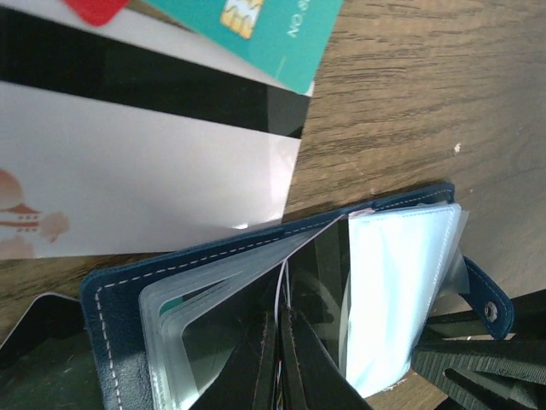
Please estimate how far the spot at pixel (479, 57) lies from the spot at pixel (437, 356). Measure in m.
About 0.137 meters
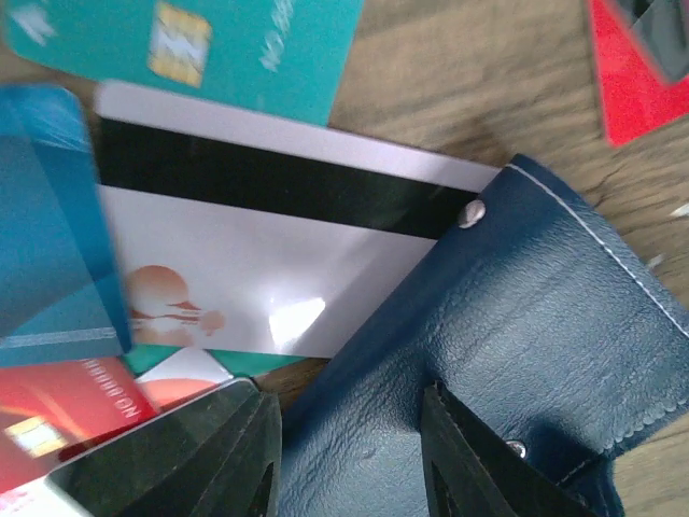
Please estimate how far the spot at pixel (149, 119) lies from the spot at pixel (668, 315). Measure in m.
About 0.114 meters
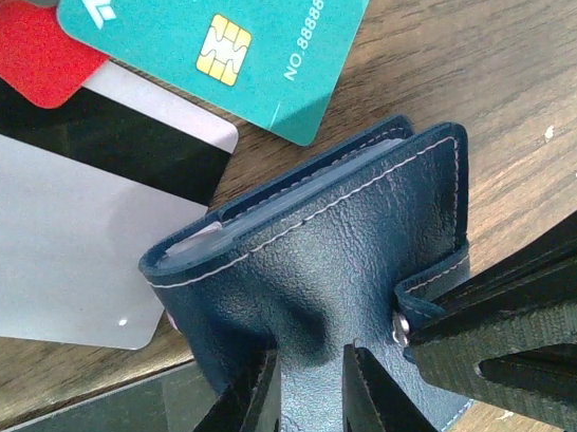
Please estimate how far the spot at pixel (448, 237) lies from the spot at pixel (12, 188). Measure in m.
About 0.096 meters
